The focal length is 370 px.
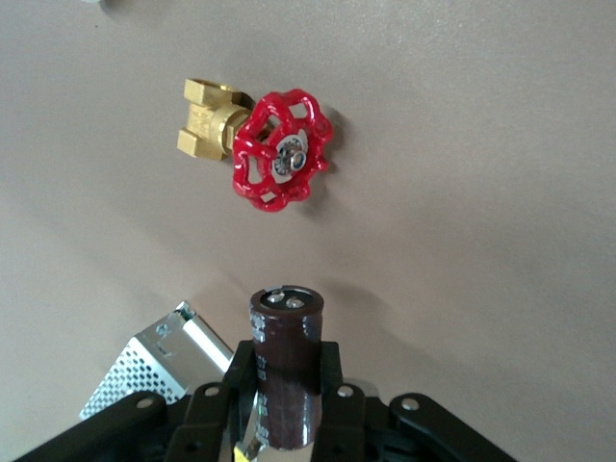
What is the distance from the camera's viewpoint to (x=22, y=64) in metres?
0.239

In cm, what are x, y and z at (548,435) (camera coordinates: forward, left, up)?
(17.3, -11.1, -9.4)

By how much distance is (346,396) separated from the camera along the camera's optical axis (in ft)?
0.380

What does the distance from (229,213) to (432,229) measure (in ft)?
0.357

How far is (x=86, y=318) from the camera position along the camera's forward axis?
0.957 ft

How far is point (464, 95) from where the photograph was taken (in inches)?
5.81

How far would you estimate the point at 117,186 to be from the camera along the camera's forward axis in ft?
0.778

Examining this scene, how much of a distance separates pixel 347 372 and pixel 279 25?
180 millimetres

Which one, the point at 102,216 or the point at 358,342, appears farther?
the point at 102,216

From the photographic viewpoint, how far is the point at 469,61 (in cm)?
14.4

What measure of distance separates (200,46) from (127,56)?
0.165ft

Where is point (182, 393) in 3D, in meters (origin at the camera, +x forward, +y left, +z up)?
(0.210, 0.073, -0.090)

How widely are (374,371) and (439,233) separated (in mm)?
85

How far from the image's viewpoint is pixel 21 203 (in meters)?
0.282

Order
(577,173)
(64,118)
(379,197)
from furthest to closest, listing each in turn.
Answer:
(64,118), (379,197), (577,173)

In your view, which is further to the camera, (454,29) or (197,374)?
(197,374)

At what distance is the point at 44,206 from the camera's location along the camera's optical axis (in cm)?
27.2
